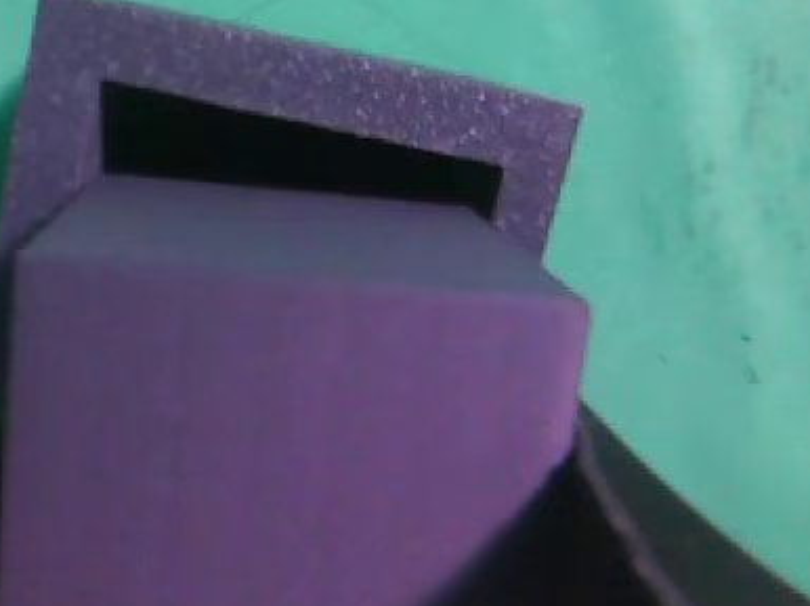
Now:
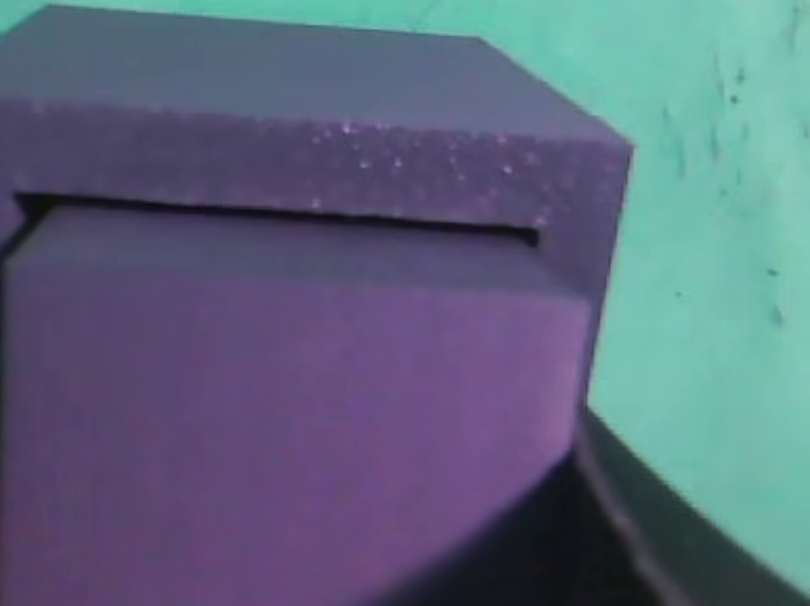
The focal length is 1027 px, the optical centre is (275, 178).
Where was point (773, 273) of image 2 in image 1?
[747, 338]
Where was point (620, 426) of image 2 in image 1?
hidden
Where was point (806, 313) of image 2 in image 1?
[780, 374]
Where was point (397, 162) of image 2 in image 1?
moved
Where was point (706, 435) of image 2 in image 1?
[695, 484]
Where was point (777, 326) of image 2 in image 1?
[753, 385]
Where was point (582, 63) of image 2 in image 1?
hidden
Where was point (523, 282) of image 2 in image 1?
moved
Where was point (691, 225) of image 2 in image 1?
[671, 295]
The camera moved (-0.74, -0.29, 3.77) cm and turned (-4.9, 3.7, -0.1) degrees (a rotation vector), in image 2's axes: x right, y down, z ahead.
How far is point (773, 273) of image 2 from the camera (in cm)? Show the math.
Match in image 1: (747, 338)
Lens distortion: small
Without the rotation = (747, 338) rotated by (4.9, -3.7, 0.1) degrees = (665, 247)
Shift in x = 665 − 773 = -108 px
Pixels from centre = 665 − 275 = 390 px
Depth = (focal length × move right − pixels from centre × move ahead) ÷ shift = (1027 × (-0.74) − 390 × 3.77) ÷ (-108) = (-759.98 − 1470.3) ÷ (-108) = -2230.28 ÷ (-108) = 20.7 cm
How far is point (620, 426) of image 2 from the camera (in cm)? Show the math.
Match in image 1: hidden, so can't triangulate
Depth by eye ≈ 21.6 cm
